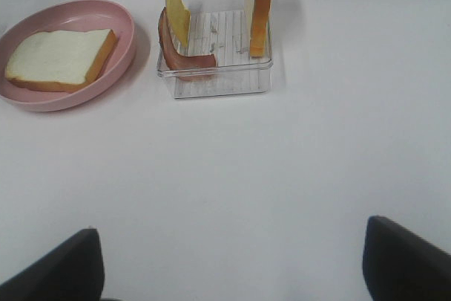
side offset from the fingertips to the slice at pixel (x=58, y=61) ... 21 cm to the left.
gap fingertips the orange crust at pixel (x=34, y=85) ... 45 cm.
fingers-to-slice at pixel (x=58, y=61) vertical offset, gripper frame ... 1 cm up.
